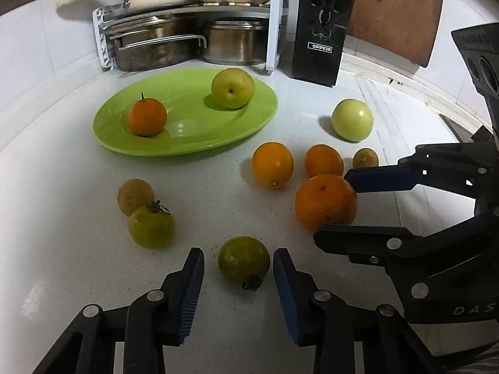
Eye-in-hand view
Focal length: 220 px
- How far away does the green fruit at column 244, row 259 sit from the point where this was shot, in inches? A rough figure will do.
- around 4 in
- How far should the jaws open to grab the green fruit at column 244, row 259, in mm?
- around 28 mm
